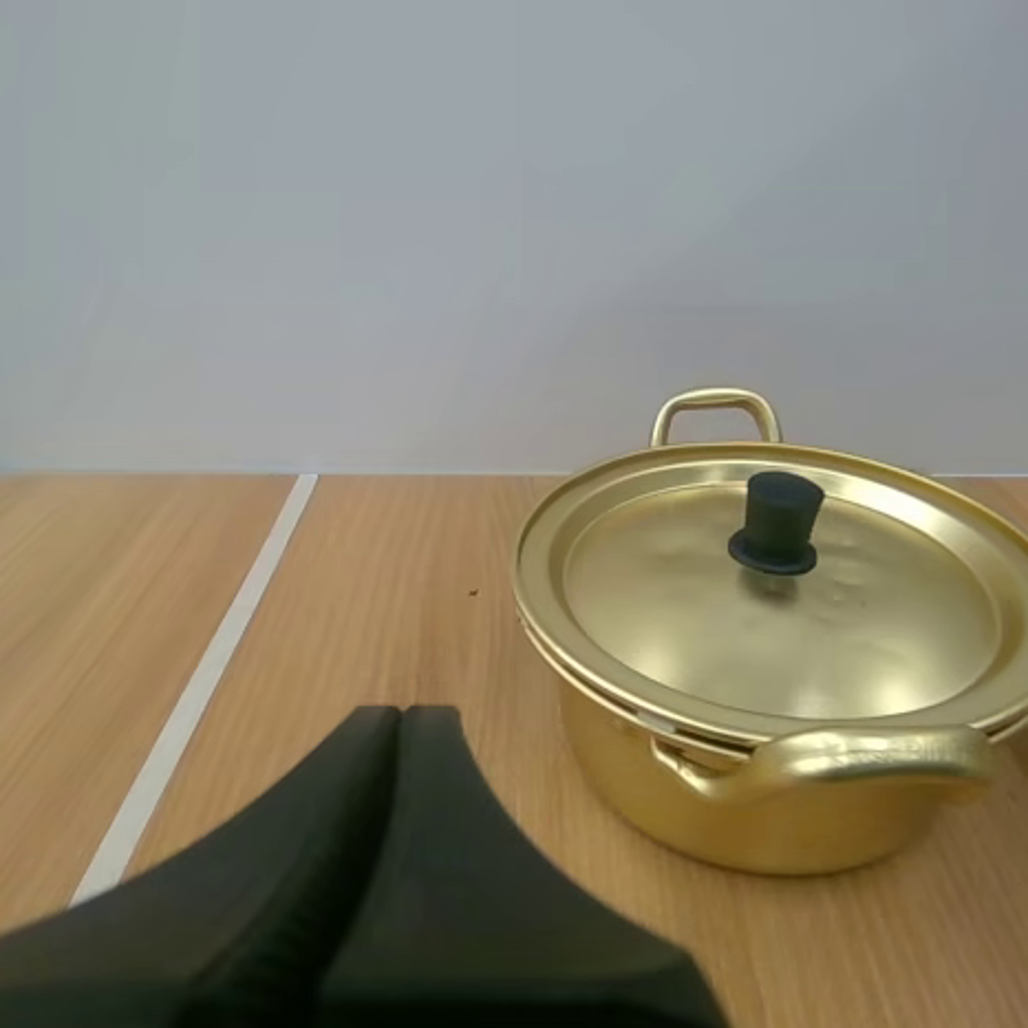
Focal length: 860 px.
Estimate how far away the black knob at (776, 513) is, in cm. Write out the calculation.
Physical span ≈ 3.1 cm
Edge pixels: (769, 571), (782, 472)
Apparent span = √((782 - 769)² + (571 - 472)²) = 100 px
Distance from the camera = focal length · physical span / apparent span = 860 · 3.1 / 100 = 26.7 cm
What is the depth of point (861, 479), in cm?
32.2
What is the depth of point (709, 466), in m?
0.34
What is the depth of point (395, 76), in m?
0.39
